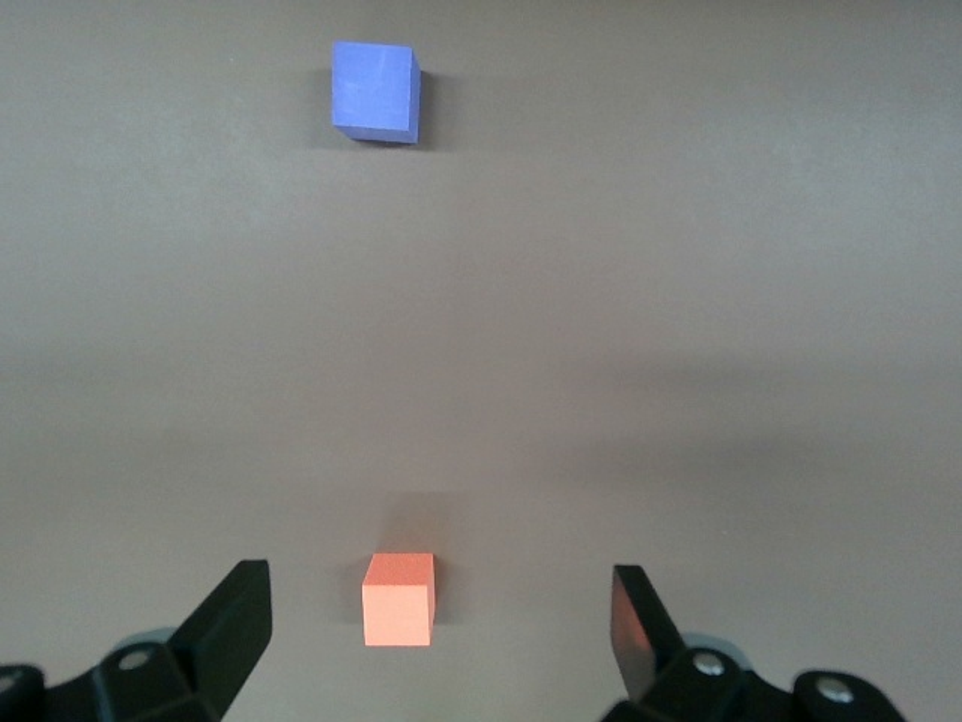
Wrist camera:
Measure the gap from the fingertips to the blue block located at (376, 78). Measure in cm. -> 39.5 centimetres
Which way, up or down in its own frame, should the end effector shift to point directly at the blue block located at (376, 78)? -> up
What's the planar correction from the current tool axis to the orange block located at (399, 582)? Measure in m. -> 0.065 metres left; 0.185 metres down
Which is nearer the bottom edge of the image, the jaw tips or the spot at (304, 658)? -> the spot at (304, 658)
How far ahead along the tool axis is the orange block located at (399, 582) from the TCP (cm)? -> 35.3 centimetres
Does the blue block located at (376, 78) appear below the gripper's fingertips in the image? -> no
